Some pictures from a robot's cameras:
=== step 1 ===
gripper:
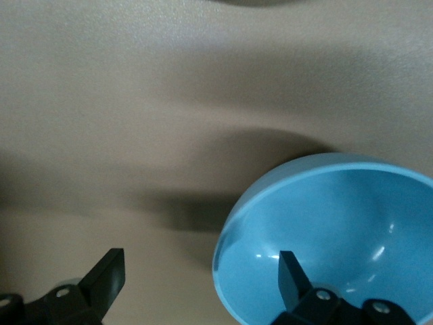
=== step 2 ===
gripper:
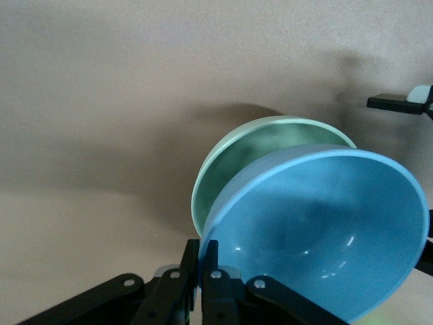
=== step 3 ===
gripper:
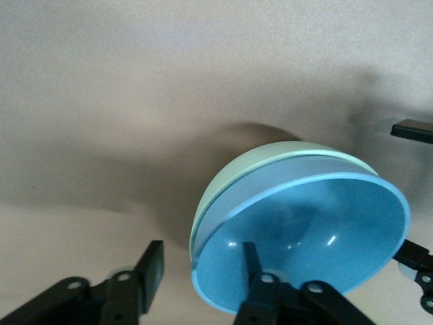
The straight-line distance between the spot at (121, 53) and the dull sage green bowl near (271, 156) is 10.8 centimetres.
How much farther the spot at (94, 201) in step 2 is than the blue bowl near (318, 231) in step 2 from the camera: 5.1 centimetres.
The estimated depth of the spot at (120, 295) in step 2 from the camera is 10.3 centimetres.
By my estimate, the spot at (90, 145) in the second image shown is 21.8 centimetres from the camera.
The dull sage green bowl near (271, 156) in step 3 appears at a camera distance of 14.6 centimetres.
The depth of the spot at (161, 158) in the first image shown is 18.0 centimetres.
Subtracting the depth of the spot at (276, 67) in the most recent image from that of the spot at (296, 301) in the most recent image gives -6.3 centimetres.
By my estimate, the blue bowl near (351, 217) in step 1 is 18.6 centimetres from the camera.
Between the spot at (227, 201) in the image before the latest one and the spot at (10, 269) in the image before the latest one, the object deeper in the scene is the spot at (10, 269) in the image before the latest one.
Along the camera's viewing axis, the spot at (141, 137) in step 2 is 21.9 centimetres out.
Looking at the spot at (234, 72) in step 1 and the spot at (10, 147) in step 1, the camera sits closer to the spot at (234, 72) in step 1.
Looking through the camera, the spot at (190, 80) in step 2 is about 20.2 centimetres away.
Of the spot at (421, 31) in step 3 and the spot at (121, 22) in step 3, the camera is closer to the spot at (121, 22) in step 3.
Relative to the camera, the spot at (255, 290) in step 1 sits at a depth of 18.2 centimetres.
